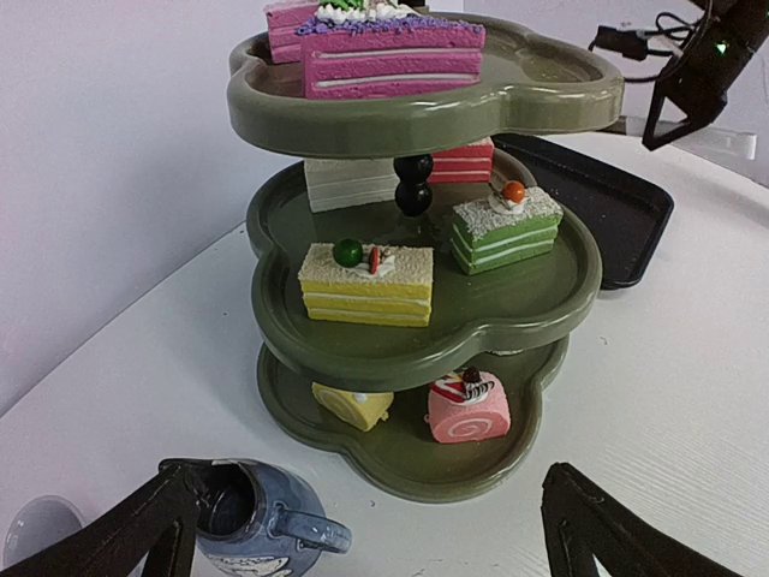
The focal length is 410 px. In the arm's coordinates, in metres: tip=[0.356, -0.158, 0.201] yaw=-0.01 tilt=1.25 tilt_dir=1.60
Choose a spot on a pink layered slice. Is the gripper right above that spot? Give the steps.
Pink layered slice: pixel (391, 63)
Going straight down, the gripper lands at: (407, 571)
Offset right in the image ≈ 0.016 m, after correcting for the viewing angle (in raw pixels, the point is left of the landing spot)
Offset up in the image ≈ 0.125 m
Image right, in the arm's axes = (cos(yaw), sin(yaw)) = (cos(-0.01), sin(-0.01)) = (1.000, -0.010)
Image up, in the arm's axes = (-sin(yaw), cos(yaw)) = (0.010, 1.000)
Move = offset right × image right + offset up × image up = 0.016 × (1.000, -0.010) + 0.125 × (0.010, 1.000) = (0.017, 0.125) m
Target = tip + move = (0.356, -0.158) + (0.017, 0.125) = (0.373, -0.033) m
Distance to move = √(0.017² + 0.125²) = 0.126 m
Lined up (within 0.02 m)? 0.126 ≥ 0.02, so no
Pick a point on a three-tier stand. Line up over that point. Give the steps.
Three-tier stand: pixel (506, 319)
Going straight down, the gripper lands at: (407, 571)
Offset right in the image ≈ 0.062 m
Offset up in the image ≈ 0.101 m
Image right, in the arm's axes = (cos(yaw), sin(yaw)) = (cos(-0.01), sin(-0.01)) = (1.000, -0.010)
Image up, in the arm's axes = (-sin(yaw), cos(yaw)) = (0.010, 1.000)
Move = offset right × image right + offset up × image up = 0.062 × (1.000, -0.010) + 0.101 × (0.010, 1.000) = (0.063, 0.100) m
Target = tip + move = (0.356, -0.158) + (0.063, 0.100) = (0.419, -0.058) m
Distance to move = √(0.063² + 0.100²) = 0.118 m
Lined up before the move (within 0.02 m)? 0.118 ≥ 0.02, so no
